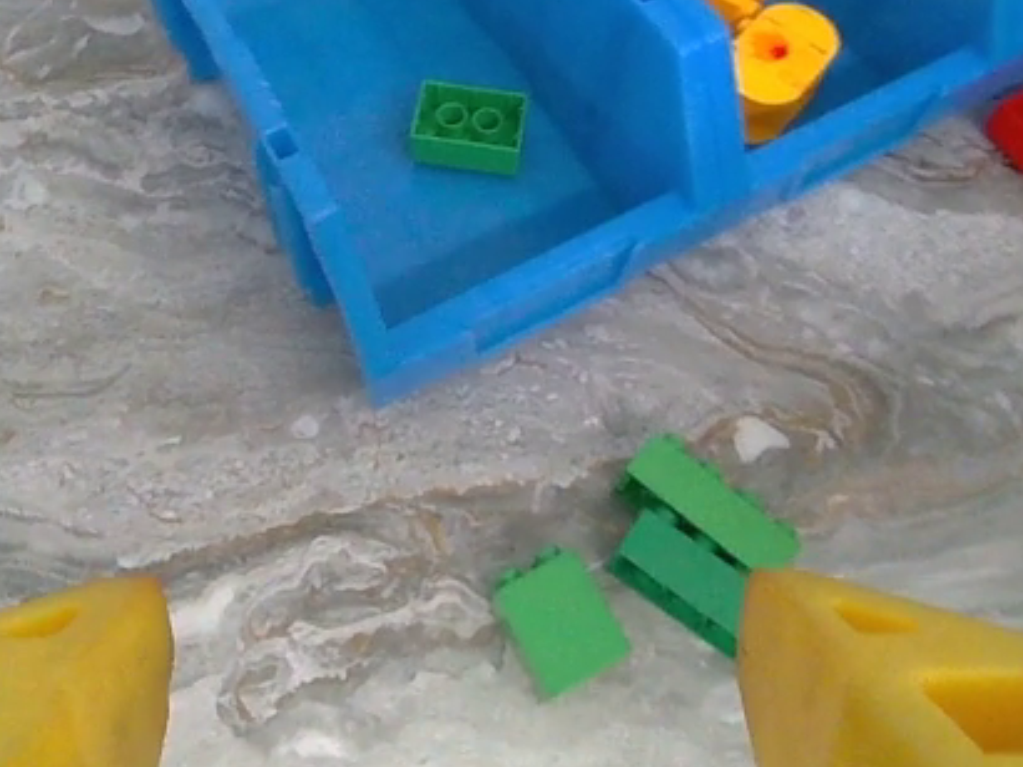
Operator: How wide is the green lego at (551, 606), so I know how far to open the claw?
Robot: 3.4 cm
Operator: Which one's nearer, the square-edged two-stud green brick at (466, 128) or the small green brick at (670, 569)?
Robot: The small green brick
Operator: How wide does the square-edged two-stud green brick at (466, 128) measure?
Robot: 5.0 cm
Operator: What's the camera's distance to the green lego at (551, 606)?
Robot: 32.8 cm
